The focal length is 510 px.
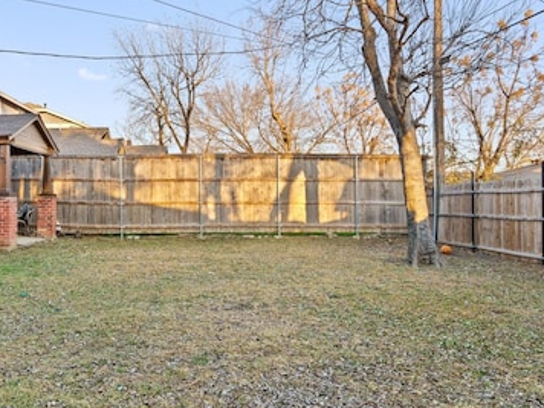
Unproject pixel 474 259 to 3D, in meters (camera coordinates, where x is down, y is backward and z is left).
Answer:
(1.04, -10.16, -3.78)

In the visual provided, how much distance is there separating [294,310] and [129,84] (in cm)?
2236

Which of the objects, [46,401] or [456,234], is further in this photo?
[456,234]

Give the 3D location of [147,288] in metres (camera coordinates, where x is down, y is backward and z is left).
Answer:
(1.06, -6.27, 1.58)

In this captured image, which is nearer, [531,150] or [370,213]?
[370,213]

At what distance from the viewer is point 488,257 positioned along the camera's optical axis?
10.4 metres

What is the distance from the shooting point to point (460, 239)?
11.8 meters

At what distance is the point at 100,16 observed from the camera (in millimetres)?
15245

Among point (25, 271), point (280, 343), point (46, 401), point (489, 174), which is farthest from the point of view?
point (489, 174)

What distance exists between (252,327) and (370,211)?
979 centimetres

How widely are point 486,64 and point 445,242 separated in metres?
5.00

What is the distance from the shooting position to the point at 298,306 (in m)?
5.50

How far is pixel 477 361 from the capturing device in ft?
12.6

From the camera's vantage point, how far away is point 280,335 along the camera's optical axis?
4.36 meters

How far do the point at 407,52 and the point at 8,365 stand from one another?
7631mm

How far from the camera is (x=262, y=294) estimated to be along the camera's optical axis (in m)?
6.10

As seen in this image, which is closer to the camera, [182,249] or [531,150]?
[182,249]

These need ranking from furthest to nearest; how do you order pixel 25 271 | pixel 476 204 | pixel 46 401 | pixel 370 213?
pixel 370 213
pixel 476 204
pixel 25 271
pixel 46 401

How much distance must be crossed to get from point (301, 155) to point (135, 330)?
9.98 m

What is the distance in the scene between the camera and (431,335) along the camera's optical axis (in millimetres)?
4478

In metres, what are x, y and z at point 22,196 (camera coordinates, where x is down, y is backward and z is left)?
(-0.21, -13.01, 6.76)

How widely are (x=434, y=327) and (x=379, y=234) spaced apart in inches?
365

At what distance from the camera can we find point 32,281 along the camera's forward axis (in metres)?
6.45
